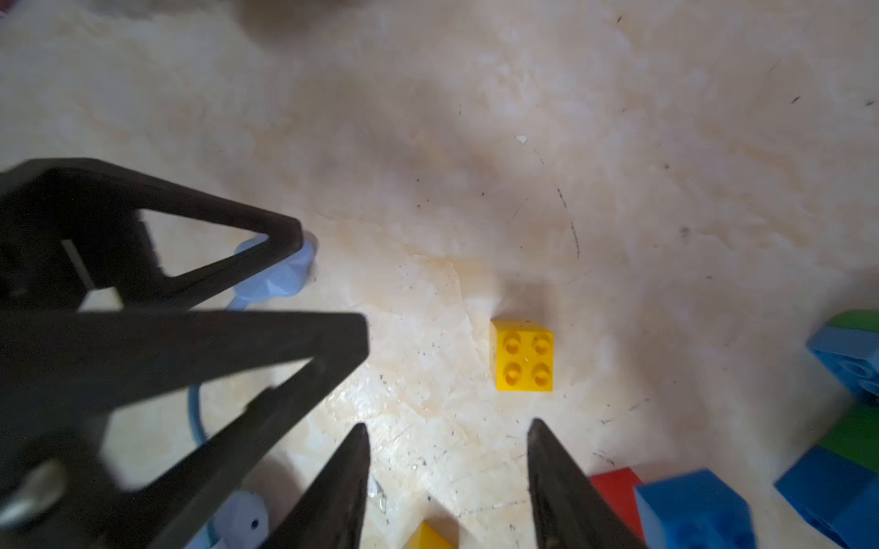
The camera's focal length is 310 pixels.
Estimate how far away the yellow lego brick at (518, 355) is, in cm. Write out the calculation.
Real size ~ 3.4 cm
Endpoints: (490, 355), (552, 356)
Size in the image = sqrt((552 - 490)**2 + (356 - 355)**2) = 62 px
Depth = focal length * real size / size in the image = 310 * 3.4 / 62 = 17.0 cm
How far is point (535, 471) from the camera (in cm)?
9.3
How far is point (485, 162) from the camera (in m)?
0.213
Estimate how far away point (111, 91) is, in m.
0.219
